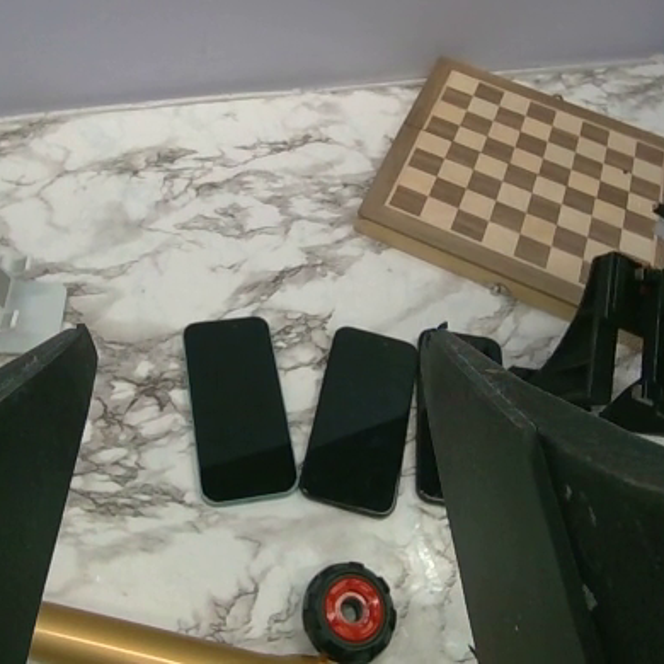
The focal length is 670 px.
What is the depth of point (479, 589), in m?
0.110
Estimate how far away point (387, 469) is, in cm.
49.0
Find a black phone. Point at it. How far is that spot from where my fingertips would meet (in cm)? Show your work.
Where the fingertips would meet: pixel (256, 347), depth ≈ 14.9 cm
Black phone: pixel (237, 404), depth ≈ 50.5 cm
Forward = object depth − fingertip depth = 50.5 − 14.9 = 35.6 cm
Right of the fingertips ≈ -3.0 cm
Down from the fingertips ≈ 8.8 cm
Straight-line distance = √(forward² + right² + down²) = √(35.6² + (-3.0)² + 8.8²) = 36.8 cm
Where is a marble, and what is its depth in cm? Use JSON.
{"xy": [176, 213], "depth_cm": 62.2}
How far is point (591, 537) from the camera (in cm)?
7.0
